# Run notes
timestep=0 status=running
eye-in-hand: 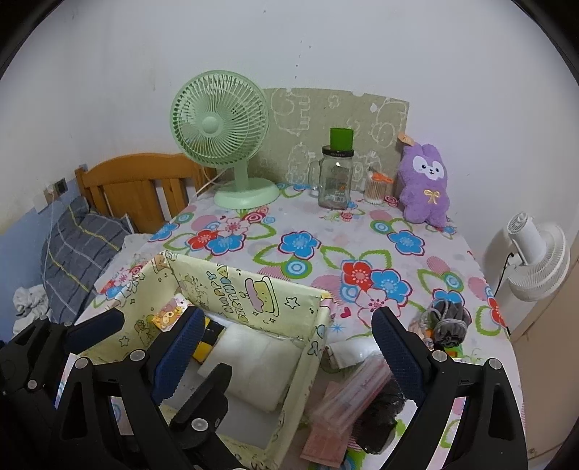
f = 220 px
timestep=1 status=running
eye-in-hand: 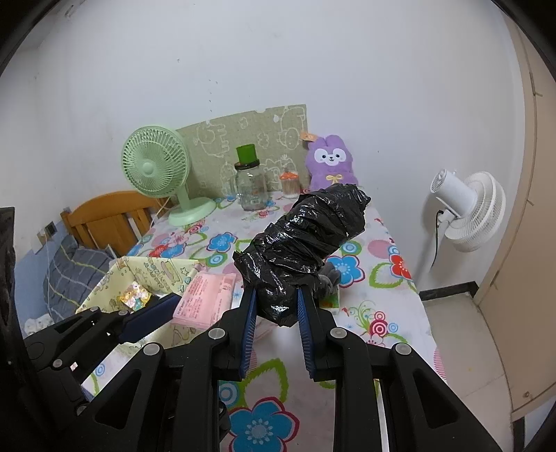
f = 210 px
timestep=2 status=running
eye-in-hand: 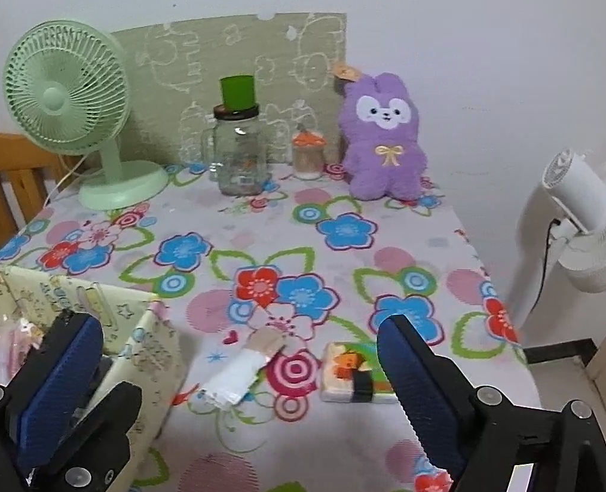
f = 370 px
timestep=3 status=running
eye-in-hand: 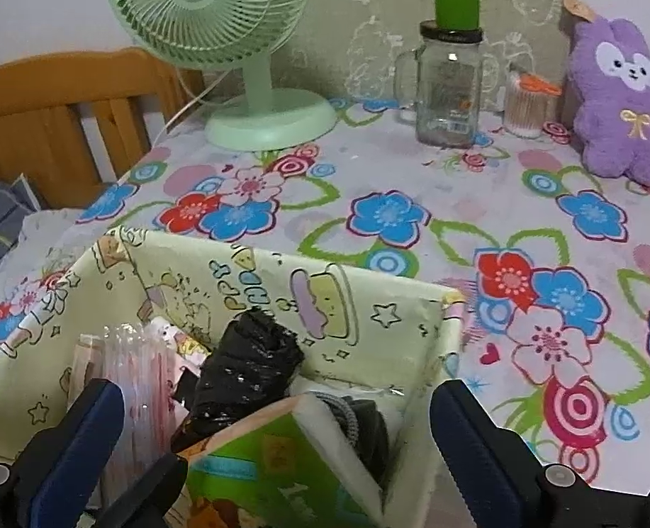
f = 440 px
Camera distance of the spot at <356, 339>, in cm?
21.0 cm, roughly.

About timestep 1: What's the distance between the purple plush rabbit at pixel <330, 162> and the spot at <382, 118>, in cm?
That's roughly 25.3 cm.

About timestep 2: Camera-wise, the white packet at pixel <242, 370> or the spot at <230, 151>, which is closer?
Looks like the white packet at pixel <242, 370>.

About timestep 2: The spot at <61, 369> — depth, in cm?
Estimated at 7.5 cm.

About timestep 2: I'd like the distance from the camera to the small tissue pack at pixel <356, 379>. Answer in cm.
The small tissue pack at pixel <356, 379> sits about 28.4 cm away.

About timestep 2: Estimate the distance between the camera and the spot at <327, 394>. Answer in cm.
Maybe 27.8 cm.

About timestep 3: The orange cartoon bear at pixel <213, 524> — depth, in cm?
It's roughly 12.9 cm from the lens.

